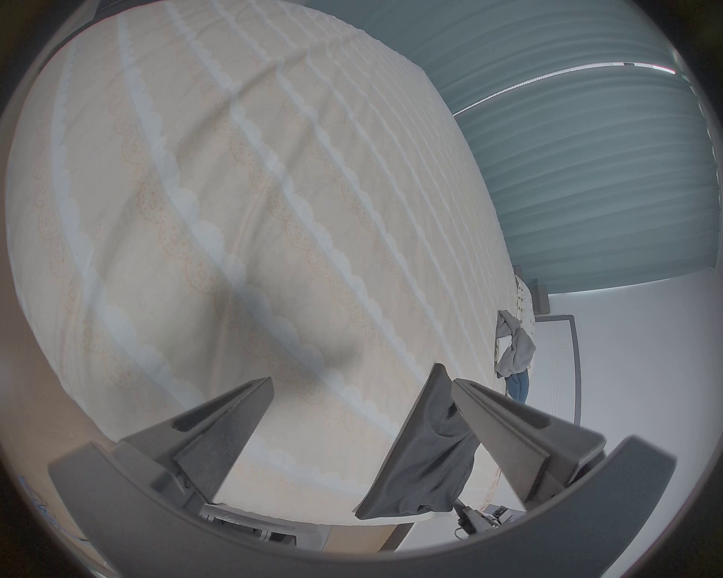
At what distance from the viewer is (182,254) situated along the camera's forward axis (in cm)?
8.9

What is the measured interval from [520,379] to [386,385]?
860 millimetres

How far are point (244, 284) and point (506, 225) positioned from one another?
1.74 meters

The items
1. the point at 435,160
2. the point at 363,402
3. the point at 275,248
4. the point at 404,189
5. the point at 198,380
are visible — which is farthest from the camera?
the point at 435,160

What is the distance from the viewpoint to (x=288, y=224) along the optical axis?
0.14 m

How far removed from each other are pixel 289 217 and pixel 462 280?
0.35m

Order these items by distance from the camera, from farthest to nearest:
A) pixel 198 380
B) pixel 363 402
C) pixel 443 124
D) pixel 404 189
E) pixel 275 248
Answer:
pixel 443 124 > pixel 404 189 > pixel 363 402 > pixel 275 248 > pixel 198 380

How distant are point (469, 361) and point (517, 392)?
2.017ft

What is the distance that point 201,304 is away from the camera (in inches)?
3.77

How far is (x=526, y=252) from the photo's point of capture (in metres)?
1.29

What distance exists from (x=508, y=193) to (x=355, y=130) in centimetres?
147.5

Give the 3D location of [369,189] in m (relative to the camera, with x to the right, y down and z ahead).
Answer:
(0.011, -0.113, 0.208)

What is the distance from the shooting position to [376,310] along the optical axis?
19.4 cm

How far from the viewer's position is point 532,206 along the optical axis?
41.33 inches

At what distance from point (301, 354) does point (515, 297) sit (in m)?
1.40

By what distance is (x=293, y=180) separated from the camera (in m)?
0.15

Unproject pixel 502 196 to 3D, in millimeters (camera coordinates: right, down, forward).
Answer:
(1035, -672, 1145)

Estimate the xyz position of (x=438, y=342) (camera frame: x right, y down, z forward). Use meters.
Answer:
(0.118, 0.081, 0.276)

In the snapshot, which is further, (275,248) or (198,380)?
(275,248)

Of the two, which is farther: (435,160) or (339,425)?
(435,160)

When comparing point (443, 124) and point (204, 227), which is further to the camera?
point (443, 124)

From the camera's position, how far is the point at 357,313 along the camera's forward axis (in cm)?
17.8

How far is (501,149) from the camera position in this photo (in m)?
0.94
